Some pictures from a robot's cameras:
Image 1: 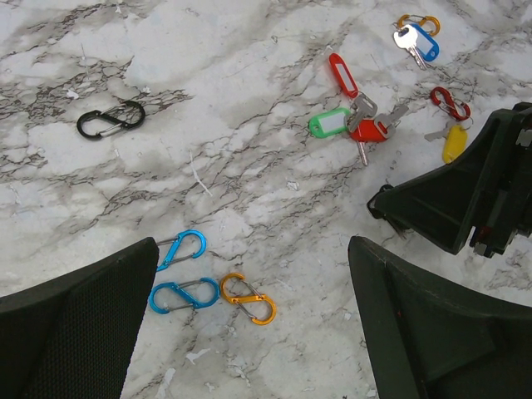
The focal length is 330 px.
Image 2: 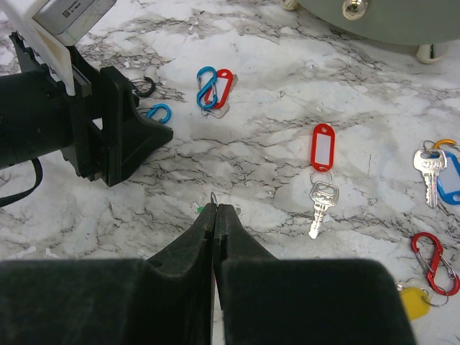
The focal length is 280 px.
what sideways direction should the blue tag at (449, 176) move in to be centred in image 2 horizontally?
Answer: Left
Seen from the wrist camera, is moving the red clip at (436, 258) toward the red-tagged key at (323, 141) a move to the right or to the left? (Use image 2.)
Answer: Left
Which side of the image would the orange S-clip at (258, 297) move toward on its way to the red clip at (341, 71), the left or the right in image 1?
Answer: Right
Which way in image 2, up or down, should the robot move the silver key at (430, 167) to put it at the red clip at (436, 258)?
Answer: Down
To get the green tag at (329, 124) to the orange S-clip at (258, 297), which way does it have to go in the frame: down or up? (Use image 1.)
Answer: Down
